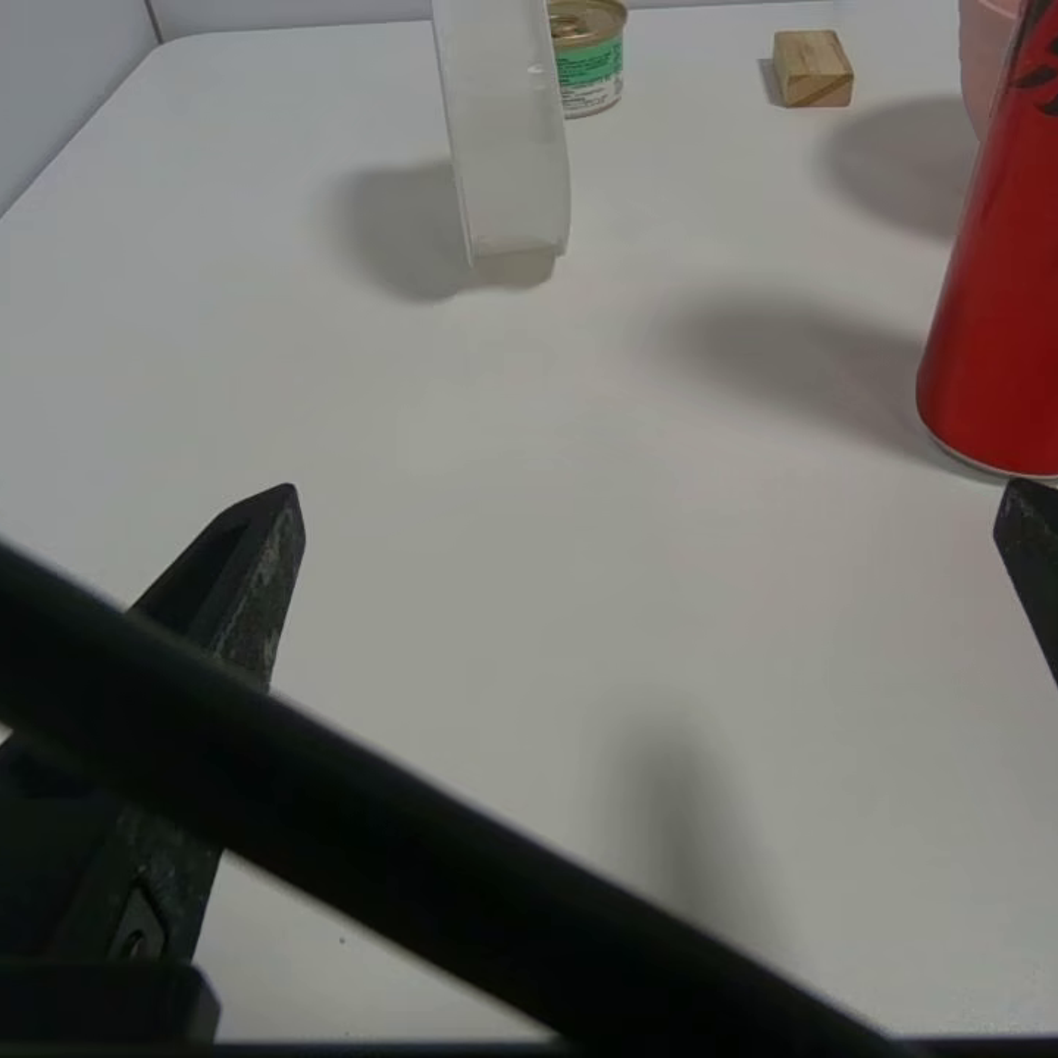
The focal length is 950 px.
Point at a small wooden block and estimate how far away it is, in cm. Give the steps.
Location: (813, 68)
Opposite edges: (773, 68), (851, 68)
Size in pixels = 851 − 773 = 78 px
Physical size ≈ 3.5 cm
Distance = focal length × physical size ÷ size in pixels = 950 × 3.5 ÷ 78 = 42.6 cm
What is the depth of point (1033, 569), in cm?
11.5
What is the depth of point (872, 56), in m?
0.482
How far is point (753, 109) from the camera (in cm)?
44.1
